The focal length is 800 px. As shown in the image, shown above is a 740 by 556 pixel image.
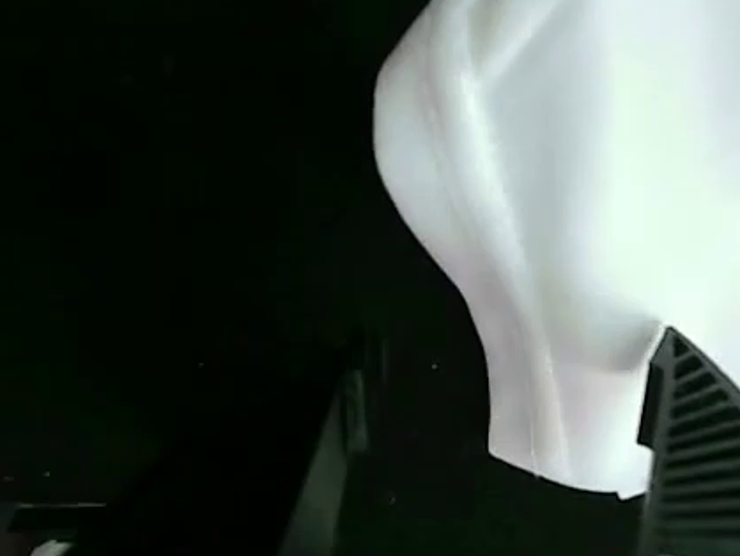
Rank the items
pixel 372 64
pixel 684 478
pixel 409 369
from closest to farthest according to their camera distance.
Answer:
pixel 684 478 < pixel 372 64 < pixel 409 369

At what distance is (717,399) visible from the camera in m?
0.107

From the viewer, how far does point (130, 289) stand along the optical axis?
0.531 feet

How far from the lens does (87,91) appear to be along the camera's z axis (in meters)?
0.136

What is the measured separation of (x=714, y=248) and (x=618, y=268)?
0.063 ft

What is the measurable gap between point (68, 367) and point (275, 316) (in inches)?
1.97

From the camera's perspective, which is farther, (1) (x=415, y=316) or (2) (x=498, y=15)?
(1) (x=415, y=316)

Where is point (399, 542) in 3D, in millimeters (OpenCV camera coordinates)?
(7, 66, 202)

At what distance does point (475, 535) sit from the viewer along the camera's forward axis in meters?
0.196

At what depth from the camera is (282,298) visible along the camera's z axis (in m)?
0.158

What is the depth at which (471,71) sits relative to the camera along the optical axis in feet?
0.384

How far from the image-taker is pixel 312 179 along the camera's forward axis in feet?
0.458

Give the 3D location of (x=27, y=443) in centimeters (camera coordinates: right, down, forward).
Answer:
(-8.0, 3.8, 19.7)

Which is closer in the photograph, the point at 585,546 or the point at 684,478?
the point at 684,478

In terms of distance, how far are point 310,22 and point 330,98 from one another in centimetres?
1.3

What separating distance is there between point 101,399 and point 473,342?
84 mm

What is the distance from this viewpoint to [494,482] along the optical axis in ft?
0.599

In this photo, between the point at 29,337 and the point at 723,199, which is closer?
the point at 723,199

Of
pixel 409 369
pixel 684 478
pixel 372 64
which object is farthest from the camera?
pixel 409 369

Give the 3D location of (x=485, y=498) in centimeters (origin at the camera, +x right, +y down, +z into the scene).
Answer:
(2.7, 5.1, 18.7)

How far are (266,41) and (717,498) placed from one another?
0.091 metres

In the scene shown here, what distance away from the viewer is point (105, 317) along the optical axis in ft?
0.551

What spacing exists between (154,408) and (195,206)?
0.188ft
